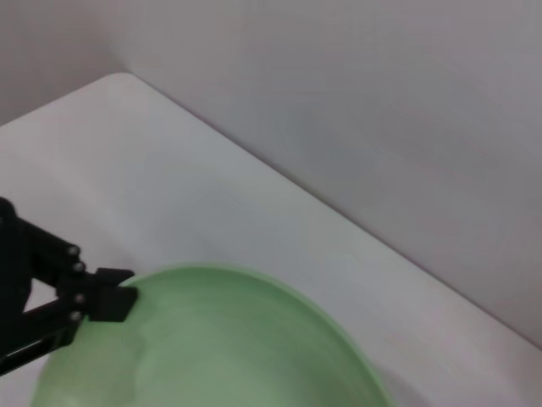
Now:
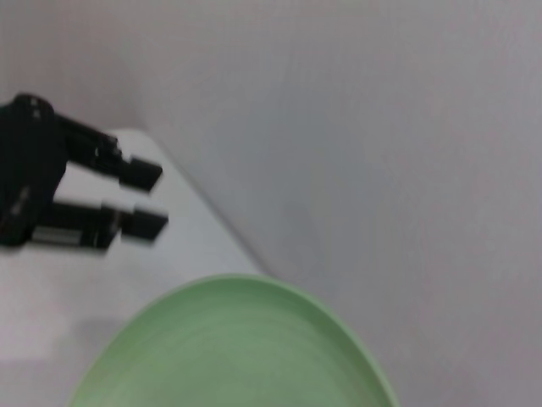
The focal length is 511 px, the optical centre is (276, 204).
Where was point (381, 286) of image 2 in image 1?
[409, 160]
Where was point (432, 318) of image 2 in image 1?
[473, 179]
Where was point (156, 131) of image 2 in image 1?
[132, 68]
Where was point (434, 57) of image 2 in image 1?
out of view
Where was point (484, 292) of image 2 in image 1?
[524, 135]
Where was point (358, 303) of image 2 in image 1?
[391, 184]
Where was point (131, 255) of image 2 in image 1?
[149, 206]
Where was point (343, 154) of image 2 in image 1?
[326, 29]
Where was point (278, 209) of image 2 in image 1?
[279, 111]
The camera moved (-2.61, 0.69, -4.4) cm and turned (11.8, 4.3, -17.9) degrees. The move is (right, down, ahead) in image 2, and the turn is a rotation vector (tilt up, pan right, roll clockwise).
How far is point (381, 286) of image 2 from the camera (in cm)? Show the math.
Same point in image 1: (409, 160)
Lens distortion: small
Without the rotation = (409, 160) rotated by (-11.8, -4.3, 17.9) degrees = (361, 301)
Shift in x = 361 − 381 = -20 px
Pixels from centre = 361 − 276 = 85 px
Depth = (focal length × move right − pixels from centre × move ahead) ÷ shift = (511 × (-2.61) − 85 × (-4.4)) ÷ (-20) = (-1333.71 − (-374)) ÷ (-20) = -959.71 ÷ (-20) = 48.0 cm
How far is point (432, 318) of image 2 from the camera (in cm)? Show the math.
Same point in image 1: (473, 179)
Lens distortion: small
Without the rotation = (473, 179) rotated by (-11.8, -4.3, 17.9) degrees = (416, 339)
Shift in y = 339 − 318 = 21 px
Pixels from centre = 339 − 204 = 135 px
Depth = (focal length × move down − pixels from centre × move ahead) ÷ shift = (511 × 0.69 − 135 × (-4.4)) ÷ 21 = (352.59 − (-594)) ÷ 21 = 946.59 ÷ 21 = 45.1 cm
